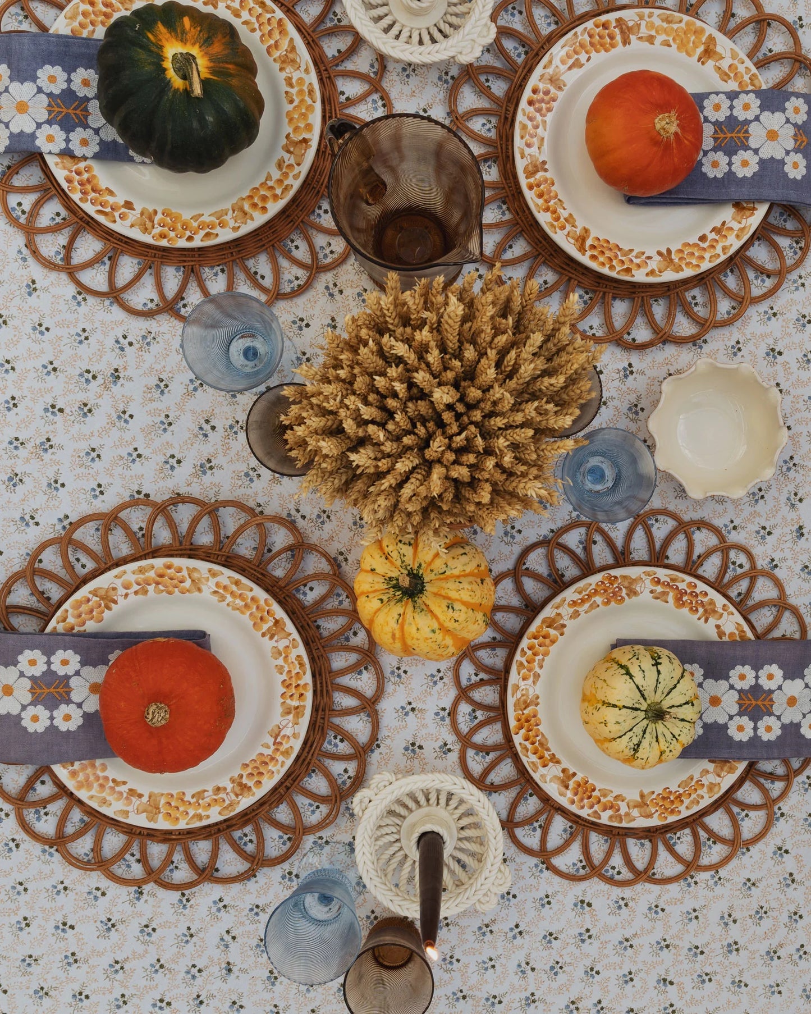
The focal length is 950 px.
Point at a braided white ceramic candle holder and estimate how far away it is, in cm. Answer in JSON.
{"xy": [418, 816], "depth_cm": 90.5}
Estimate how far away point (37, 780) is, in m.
0.951
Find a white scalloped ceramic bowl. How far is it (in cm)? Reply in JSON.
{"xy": [718, 429], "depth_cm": 97.1}
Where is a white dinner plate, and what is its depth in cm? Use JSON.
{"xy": [248, 668], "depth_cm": 94.3}
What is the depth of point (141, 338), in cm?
94.7
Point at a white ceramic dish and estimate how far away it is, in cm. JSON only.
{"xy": [572, 164], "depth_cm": 93.3}
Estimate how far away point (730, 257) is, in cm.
96.7
